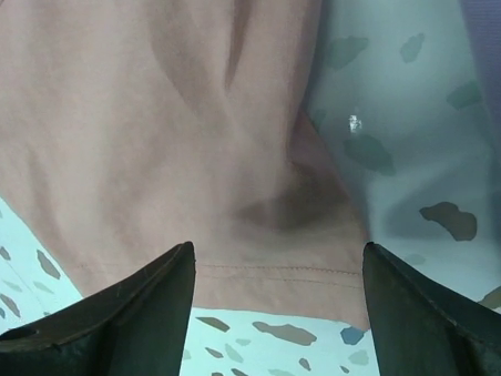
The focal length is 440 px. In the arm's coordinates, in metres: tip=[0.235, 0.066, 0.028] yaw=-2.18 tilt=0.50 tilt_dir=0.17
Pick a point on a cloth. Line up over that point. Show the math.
Cloth: pixel (115, 73)
Going straight down, the gripper lands at: (295, 226)
Error right in the image ≈ -0.072 m
Error up in the image ≈ 0.051 m
Image right, in the arm's axes = (cos(yaw), sin(yaw)) = (cos(-2.18), sin(-2.18)) = (-0.572, -0.820)
Image up, in the arm's axes = (-sin(yaw), cos(yaw)) = (0.820, -0.572)
Move = error right × image right + error up × image up = -0.072 × (-0.572, -0.820) + 0.051 × (0.820, -0.572) = (0.083, 0.030) m
Goal = tip + move = (0.235, 0.066) + (0.083, 0.030) = (0.318, 0.096) m
Length of the move = √(0.083² + 0.030²) = 0.088 m
Lined up already (within 0.02 m)? 0.088 ≥ 0.02, so no
